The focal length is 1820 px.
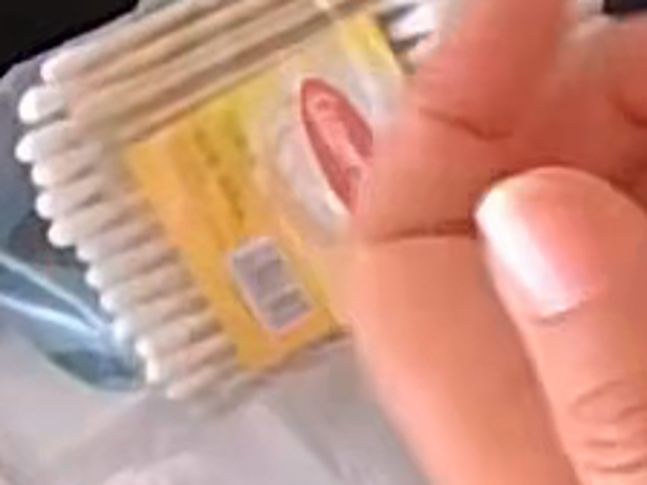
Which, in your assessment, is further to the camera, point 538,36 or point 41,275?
point 41,275

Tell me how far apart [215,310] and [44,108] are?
0.040 metres

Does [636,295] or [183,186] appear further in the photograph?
[183,186]

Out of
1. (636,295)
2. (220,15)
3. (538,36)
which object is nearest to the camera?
(636,295)

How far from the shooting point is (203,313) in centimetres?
27.7

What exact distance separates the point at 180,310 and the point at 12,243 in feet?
0.098

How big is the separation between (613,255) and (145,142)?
4.22 inches

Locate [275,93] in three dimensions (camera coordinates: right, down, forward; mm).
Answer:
(-7, -22, 270)

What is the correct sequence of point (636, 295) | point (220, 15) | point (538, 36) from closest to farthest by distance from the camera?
1. point (636, 295)
2. point (538, 36)
3. point (220, 15)

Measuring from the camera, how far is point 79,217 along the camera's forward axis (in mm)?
278

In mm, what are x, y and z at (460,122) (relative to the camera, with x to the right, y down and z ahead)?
(17, -15, 222)

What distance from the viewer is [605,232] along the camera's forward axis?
0.182 metres

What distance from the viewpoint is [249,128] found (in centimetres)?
27.1

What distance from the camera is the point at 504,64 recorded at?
223 mm

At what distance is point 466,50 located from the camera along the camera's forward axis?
0.221 meters

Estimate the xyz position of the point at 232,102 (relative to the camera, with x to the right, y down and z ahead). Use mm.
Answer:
(-13, -21, 270)

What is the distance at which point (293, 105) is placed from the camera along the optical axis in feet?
0.885

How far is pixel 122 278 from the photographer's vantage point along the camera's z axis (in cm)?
27.8

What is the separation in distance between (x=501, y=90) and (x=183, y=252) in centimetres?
7.0

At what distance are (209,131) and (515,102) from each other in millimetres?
62

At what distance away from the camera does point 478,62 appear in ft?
0.728

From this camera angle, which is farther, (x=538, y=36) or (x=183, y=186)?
(x=183, y=186)
